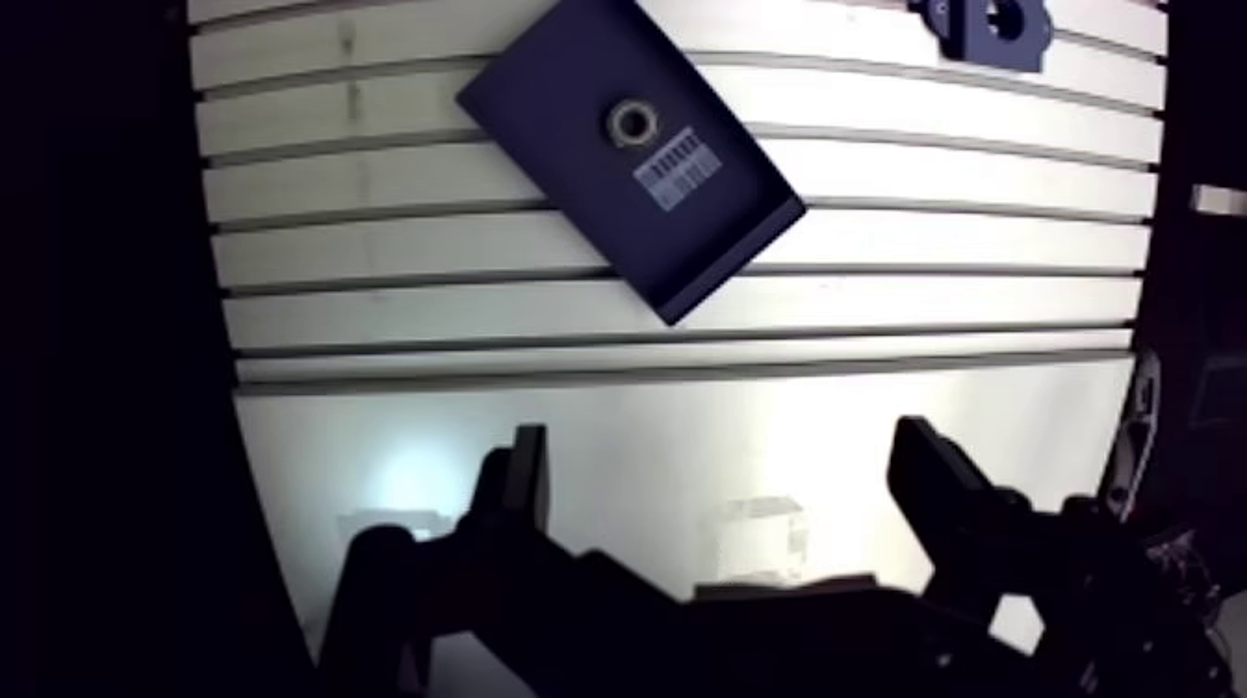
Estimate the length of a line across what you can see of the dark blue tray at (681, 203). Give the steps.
Real size ≈ 12.8 cm
Edges: (566, 214), (705, 84)
Size in the image = √((705 - 566)² + (214 - 84)²) = 190 px
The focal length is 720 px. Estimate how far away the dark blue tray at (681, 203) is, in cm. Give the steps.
Depth = focal length × real size / size in the image = 720 × 12.8 / 190 = 48.5 cm
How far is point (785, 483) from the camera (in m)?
0.562
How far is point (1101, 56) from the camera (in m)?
0.443
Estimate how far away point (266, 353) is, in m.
0.510
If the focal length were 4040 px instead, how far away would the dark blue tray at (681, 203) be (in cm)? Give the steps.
Depth = focal length × real size / size in the image = 4040 × 12.8 / 190 = 272.2 cm
